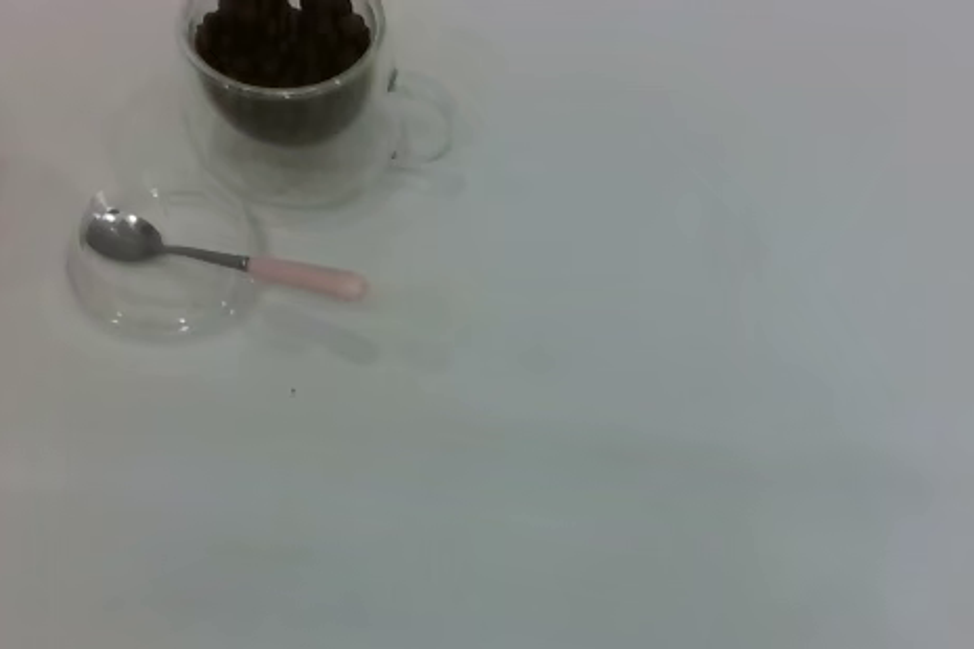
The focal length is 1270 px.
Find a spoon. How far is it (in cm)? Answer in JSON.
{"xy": [120, 235], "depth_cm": 57.5}
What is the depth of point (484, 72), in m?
0.643
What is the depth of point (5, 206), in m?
0.586
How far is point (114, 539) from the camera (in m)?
0.510
